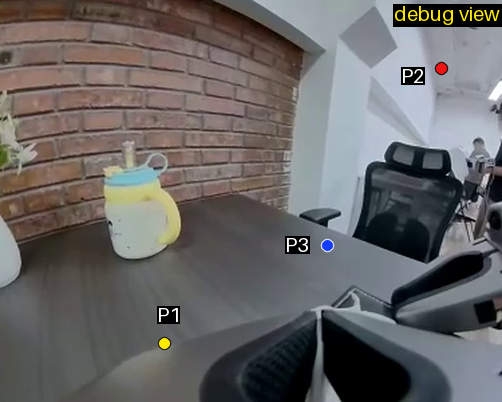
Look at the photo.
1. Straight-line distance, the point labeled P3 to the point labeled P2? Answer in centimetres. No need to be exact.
541
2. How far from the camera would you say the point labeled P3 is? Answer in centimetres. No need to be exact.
45
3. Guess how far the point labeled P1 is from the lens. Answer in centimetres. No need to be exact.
22
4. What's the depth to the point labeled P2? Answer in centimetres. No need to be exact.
273
